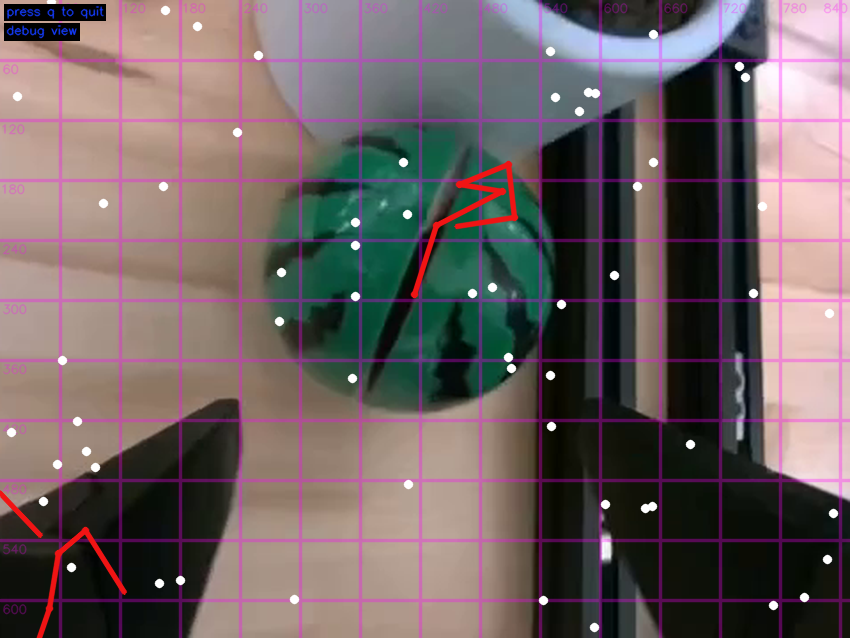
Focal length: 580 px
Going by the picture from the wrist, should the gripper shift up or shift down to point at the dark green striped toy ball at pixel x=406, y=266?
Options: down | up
up
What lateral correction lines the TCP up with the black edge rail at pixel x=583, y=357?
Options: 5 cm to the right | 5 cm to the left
5 cm to the right
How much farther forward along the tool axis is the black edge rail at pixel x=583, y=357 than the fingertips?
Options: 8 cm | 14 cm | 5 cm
5 cm
